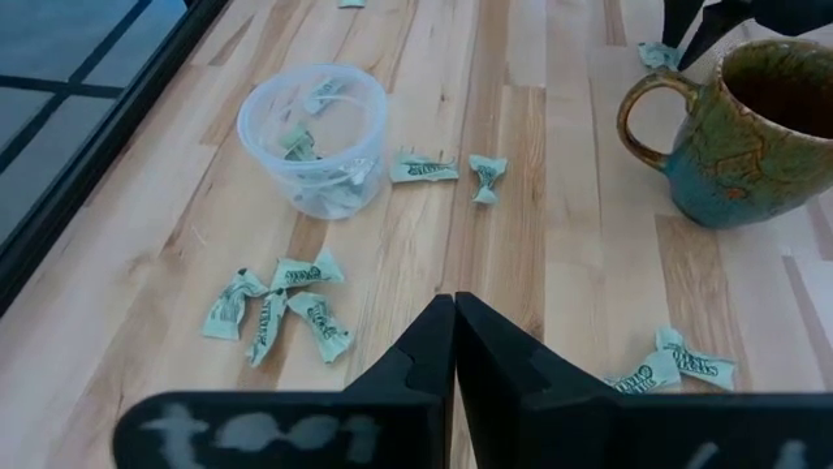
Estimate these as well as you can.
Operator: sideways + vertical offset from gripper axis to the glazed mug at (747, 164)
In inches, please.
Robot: 7.7 inches to the right / 0.4 inches up
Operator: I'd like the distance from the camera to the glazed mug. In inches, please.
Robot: 10.3 inches
